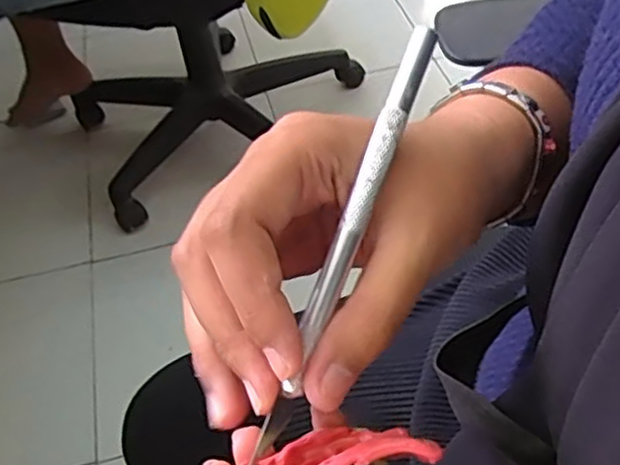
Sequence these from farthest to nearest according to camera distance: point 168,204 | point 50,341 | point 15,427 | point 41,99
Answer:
point 41,99 → point 168,204 → point 50,341 → point 15,427

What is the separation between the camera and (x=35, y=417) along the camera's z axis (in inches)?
40.59

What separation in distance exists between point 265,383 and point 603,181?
0.106m

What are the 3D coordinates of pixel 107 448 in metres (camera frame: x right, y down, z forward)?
(-0.288, 0.307, 0.978)

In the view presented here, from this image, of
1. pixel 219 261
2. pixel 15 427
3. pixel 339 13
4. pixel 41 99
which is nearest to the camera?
pixel 219 261

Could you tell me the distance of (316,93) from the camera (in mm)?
1471

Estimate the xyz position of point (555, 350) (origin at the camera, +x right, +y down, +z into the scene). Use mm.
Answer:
(71, 34, 197)

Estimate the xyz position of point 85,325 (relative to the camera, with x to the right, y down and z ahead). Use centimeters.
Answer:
(-37.2, 15.7, 115.8)

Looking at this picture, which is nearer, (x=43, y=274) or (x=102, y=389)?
(x=102, y=389)

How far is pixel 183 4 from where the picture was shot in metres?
1.086

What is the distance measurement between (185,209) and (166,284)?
163 millimetres

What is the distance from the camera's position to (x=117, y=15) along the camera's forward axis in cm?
104.3

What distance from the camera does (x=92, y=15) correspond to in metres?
1.025

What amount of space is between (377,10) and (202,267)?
1653 mm

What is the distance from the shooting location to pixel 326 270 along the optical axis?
0.198 m

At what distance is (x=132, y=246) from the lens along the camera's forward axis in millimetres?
1240

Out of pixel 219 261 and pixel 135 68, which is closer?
pixel 219 261

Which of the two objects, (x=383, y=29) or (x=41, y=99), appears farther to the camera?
(x=383, y=29)

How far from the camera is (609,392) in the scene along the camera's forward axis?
6.54 inches

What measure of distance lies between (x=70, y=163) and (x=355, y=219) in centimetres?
134.1

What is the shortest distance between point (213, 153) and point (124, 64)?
36.1cm

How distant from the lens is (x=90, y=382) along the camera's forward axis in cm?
106.7

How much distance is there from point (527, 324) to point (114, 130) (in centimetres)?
127.8
